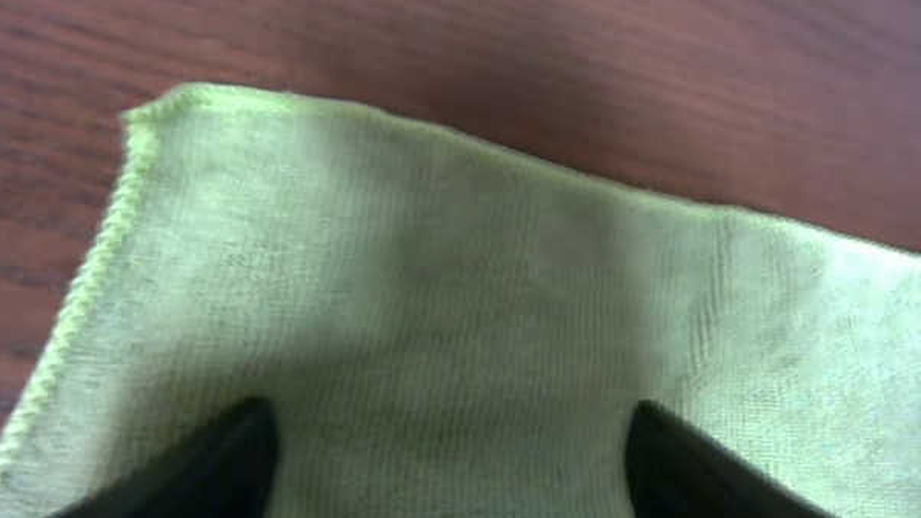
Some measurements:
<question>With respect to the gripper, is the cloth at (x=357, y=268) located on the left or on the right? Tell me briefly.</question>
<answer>Hmm, left.</answer>
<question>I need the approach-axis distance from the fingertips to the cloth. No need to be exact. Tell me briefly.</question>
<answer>Approx. 3 centimeters.</answer>
